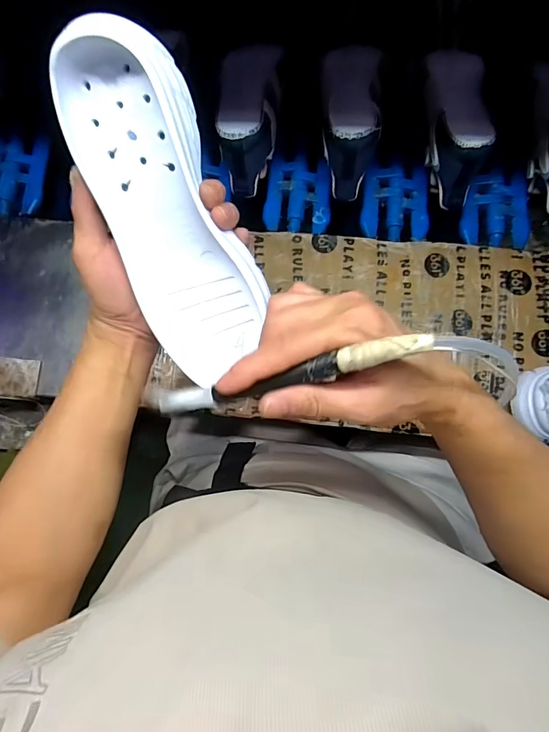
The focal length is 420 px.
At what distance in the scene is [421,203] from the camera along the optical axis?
0.59 metres

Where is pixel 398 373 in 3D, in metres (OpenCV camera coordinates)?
(0.072, 0.004, 0.242)

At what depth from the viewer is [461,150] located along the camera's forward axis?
1.646ft

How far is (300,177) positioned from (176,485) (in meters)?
0.46

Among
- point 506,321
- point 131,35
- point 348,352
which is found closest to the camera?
point 348,352

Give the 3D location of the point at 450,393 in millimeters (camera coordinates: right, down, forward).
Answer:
(109, 17, 258)

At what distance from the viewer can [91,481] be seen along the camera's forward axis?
0.34 meters

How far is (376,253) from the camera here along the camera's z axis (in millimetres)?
543

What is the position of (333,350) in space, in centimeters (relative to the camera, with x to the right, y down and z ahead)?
(3.2, -0.9, 22.9)

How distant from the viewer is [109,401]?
34.6 cm

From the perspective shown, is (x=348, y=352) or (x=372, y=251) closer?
(x=348, y=352)

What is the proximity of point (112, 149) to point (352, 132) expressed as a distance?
320mm

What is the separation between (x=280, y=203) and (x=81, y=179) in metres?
0.36

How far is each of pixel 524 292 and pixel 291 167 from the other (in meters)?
0.36

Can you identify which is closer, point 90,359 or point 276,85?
point 90,359

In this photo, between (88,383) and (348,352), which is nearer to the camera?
(348,352)

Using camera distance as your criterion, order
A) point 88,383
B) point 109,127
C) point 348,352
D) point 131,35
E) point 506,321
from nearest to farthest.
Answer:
1. point 348,352
2. point 131,35
3. point 109,127
4. point 88,383
5. point 506,321

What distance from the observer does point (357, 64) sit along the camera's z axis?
55.8cm

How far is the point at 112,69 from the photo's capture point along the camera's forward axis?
266mm

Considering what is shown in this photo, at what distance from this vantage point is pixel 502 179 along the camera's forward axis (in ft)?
1.96

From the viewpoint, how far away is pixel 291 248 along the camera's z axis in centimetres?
54.4

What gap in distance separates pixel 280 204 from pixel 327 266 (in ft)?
0.44

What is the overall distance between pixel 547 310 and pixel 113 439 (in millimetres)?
529
